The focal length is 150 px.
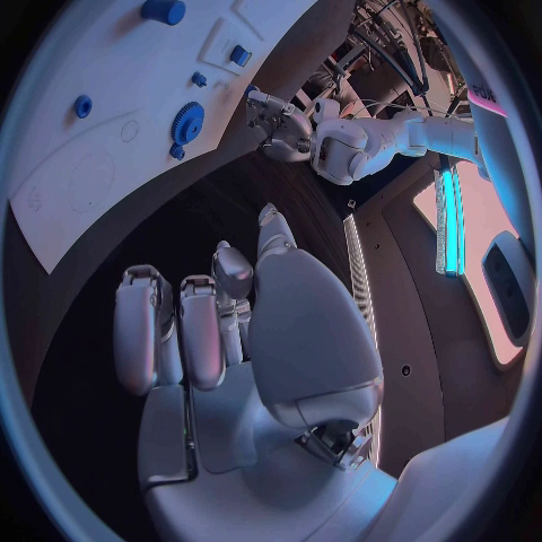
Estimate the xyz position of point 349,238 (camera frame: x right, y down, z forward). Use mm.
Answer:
(1503, -470, 2516)

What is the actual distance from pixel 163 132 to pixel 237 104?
0.188 meters

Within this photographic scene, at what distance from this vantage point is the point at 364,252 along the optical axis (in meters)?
2.086

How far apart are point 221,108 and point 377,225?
2682 mm

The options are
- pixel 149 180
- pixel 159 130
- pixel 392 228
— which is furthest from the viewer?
pixel 392 228

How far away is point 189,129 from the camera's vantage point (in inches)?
6.78

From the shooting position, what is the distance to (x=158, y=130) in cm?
14.2

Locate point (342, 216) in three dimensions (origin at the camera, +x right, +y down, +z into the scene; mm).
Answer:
(1517, -879, 2759)

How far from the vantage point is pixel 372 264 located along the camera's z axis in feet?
6.087

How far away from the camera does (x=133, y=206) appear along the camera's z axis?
0.668 ft

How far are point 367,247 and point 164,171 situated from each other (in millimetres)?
2549

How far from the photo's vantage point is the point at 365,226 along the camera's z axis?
2.308 meters

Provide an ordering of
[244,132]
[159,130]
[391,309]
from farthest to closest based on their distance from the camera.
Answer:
[391,309] > [244,132] > [159,130]

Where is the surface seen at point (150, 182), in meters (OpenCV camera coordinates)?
(-0.213, -0.131, 0.215)

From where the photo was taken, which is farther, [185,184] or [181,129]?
[185,184]

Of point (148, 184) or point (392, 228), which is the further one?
point (392, 228)

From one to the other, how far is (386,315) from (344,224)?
72.44 inches

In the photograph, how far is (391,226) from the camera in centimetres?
183.4

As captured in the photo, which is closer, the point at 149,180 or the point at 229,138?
the point at 149,180

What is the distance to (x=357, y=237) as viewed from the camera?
2357 millimetres

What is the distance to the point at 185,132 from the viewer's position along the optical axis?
6.83 inches

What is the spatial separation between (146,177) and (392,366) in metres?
1.904

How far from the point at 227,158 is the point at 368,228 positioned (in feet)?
8.411
